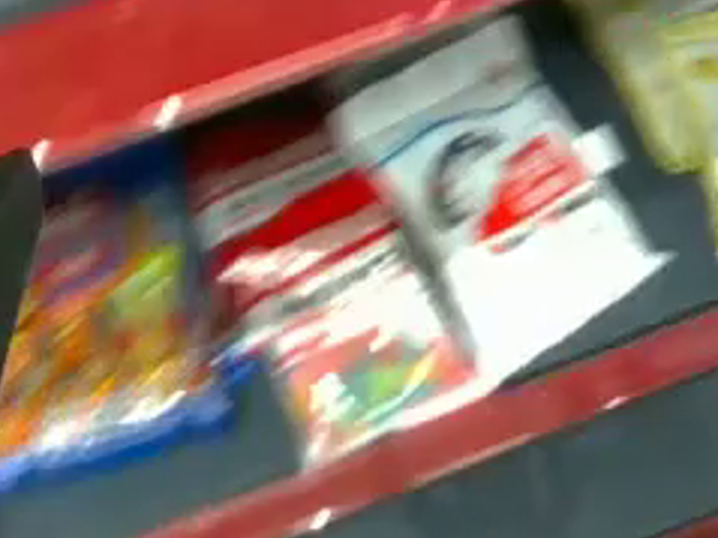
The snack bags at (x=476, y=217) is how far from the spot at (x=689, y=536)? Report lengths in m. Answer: 0.519
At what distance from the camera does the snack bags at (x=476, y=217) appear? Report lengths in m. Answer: 0.650
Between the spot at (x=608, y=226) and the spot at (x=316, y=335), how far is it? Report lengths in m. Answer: 0.204
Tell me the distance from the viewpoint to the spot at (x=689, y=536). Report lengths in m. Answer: 0.993
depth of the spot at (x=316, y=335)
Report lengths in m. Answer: 0.639
